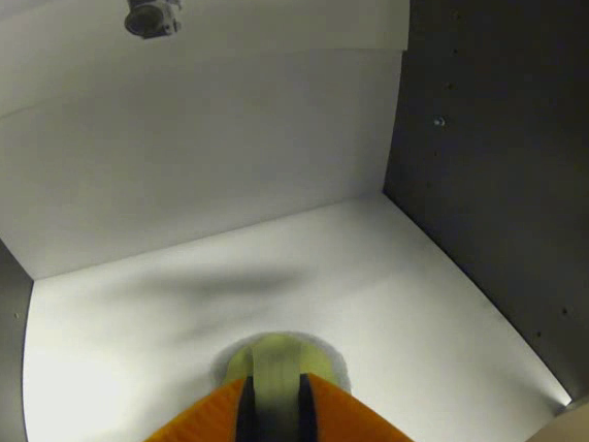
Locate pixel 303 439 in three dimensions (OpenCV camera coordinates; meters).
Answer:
(0.004, 0.079, 0.084)

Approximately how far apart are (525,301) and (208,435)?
226mm

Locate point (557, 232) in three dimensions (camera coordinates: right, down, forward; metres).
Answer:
(0.166, 0.007, 0.159)

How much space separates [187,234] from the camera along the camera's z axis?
0.287m

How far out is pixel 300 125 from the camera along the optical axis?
25.9 cm

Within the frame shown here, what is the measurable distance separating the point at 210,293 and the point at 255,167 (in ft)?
0.402

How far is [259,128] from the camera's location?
248 mm

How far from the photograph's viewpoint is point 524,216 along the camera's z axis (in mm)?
184

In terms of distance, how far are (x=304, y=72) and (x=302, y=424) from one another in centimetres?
24.8

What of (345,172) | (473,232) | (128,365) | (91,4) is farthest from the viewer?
(345,172)

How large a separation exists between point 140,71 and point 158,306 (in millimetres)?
199

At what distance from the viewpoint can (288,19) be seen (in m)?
0.196

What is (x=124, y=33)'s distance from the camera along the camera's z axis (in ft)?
0.527

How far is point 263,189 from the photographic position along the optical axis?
0.948 feet

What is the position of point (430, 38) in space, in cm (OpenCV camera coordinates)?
(11.0, -16.3, 20.7)

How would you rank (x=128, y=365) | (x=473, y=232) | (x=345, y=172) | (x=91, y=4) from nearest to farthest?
1. (x=91, y=4)
2. (x=128, y=365)
3. (x=473, y=232)
4. (x=345, y=172)

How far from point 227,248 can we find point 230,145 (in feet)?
0.346

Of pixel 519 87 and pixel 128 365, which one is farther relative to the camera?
pixel 128 365

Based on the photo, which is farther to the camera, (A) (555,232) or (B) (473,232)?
(B) (473,232)

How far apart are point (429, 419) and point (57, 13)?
0.378 m

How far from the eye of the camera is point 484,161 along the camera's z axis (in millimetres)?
208

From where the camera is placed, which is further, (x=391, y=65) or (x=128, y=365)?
(x=391, y=65)

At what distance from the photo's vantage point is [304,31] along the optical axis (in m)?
0.207
